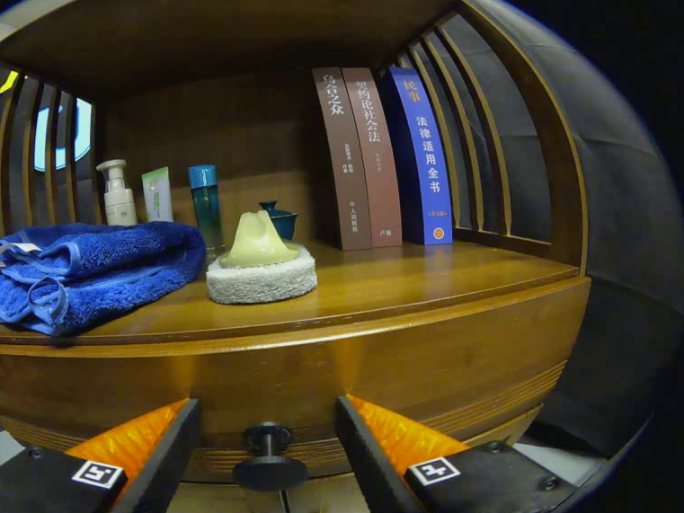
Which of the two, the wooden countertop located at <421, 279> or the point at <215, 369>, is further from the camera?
the wooden countertop located at <421, 279>
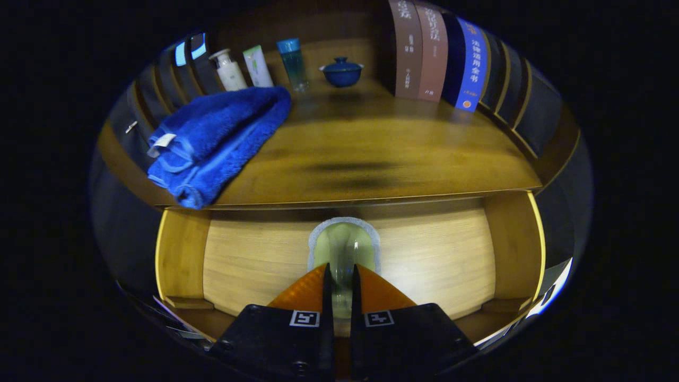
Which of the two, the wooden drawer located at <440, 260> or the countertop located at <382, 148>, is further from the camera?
the wooden drawer
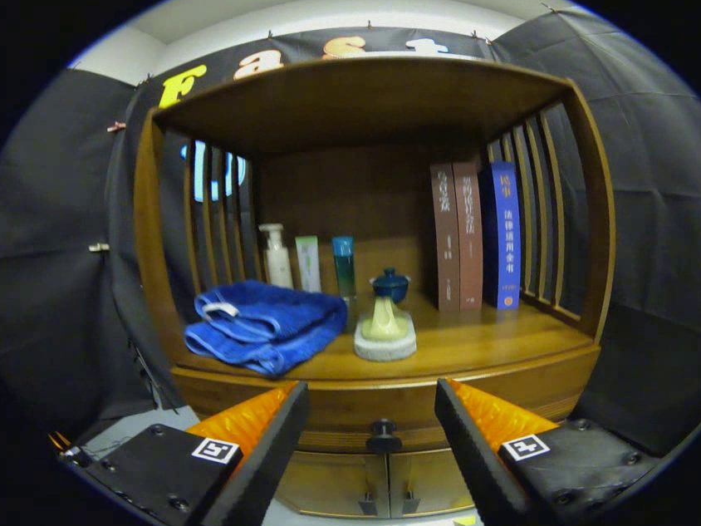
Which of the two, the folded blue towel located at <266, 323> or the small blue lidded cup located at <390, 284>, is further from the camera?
the small blue lidded cup
